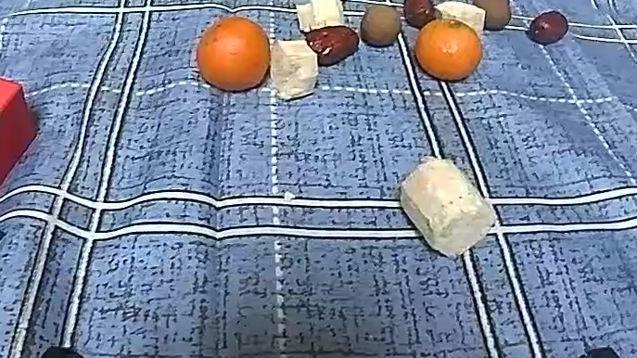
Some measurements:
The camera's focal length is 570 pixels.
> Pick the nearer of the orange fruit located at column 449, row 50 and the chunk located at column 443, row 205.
The chunk is in front.
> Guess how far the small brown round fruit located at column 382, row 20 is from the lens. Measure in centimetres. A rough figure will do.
I'd estimate 28cm.
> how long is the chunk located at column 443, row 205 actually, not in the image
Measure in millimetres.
Estimated 34mm.
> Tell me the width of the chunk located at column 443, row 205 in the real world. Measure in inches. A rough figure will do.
That'd be about 1in.
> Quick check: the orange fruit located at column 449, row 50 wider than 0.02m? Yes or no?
Yes.
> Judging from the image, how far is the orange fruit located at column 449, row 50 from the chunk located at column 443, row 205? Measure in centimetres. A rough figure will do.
I'd say 10cm.
